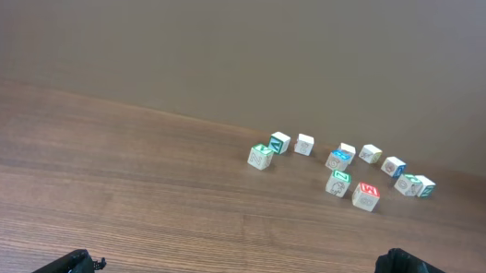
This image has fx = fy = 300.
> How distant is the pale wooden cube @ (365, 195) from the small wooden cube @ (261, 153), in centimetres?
Around 17.6 centimetres.
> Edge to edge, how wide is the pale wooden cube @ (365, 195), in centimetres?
Approximately 3.9 centimetres.
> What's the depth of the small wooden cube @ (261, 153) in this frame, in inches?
Close to 19.5 inches.
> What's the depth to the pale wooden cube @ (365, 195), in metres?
0.467 metres or so.
